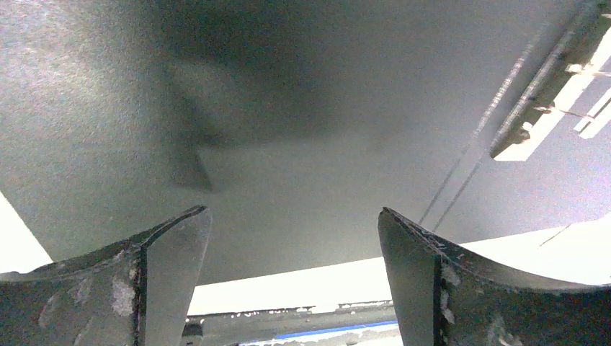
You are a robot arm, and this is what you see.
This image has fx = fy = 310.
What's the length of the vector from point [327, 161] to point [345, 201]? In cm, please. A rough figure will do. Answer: 4 cm.
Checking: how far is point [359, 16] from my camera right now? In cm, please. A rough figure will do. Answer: 12 cm.
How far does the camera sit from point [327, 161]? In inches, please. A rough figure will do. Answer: 7 in.
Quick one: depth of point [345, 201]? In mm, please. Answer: 197 mm.
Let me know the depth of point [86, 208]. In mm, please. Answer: 149 mm.
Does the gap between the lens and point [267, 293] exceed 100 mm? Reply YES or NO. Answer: YES.
